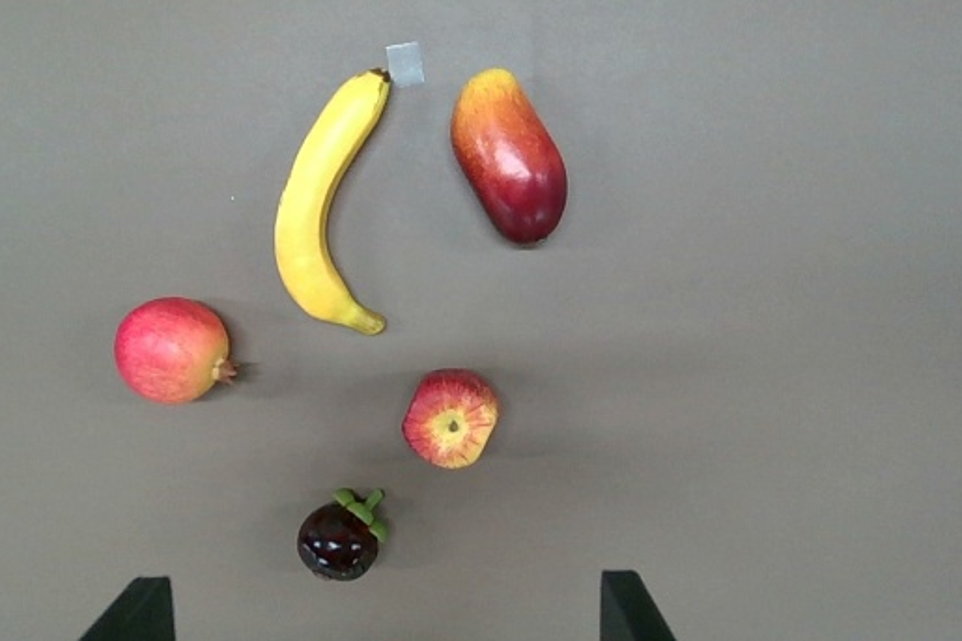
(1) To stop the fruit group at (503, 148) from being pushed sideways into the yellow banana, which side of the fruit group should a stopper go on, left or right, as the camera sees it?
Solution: left
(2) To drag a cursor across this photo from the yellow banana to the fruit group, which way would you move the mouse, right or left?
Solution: right
